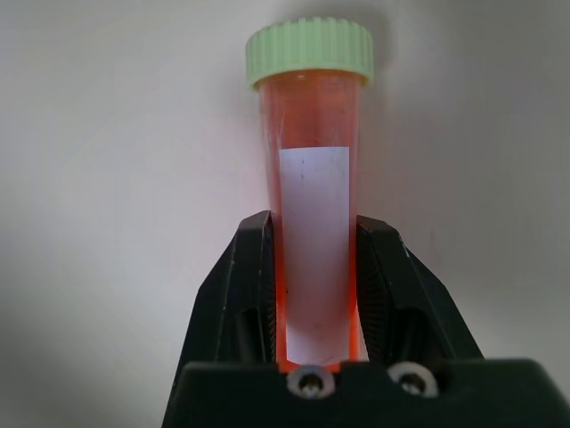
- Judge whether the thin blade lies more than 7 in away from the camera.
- I can't spot any thin blade.
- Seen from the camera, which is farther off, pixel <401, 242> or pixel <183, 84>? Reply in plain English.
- Of pixel <401, 242> and pixel <183, 84>, the camera is farther from pixel <183, 84>.
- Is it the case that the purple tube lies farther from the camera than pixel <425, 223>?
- No purple tube in view, so I can't say.
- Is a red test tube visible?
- yep
